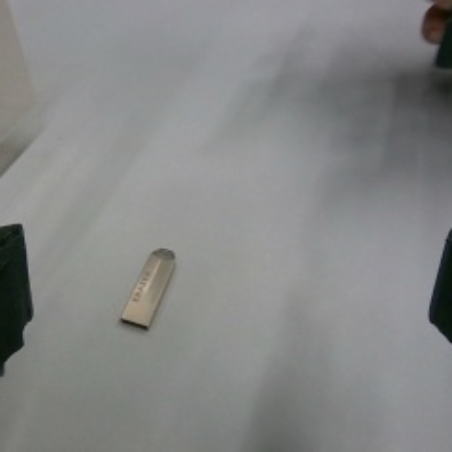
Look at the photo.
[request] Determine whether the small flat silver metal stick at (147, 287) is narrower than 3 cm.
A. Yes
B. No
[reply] A
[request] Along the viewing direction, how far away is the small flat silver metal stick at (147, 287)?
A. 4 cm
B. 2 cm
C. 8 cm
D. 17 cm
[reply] D
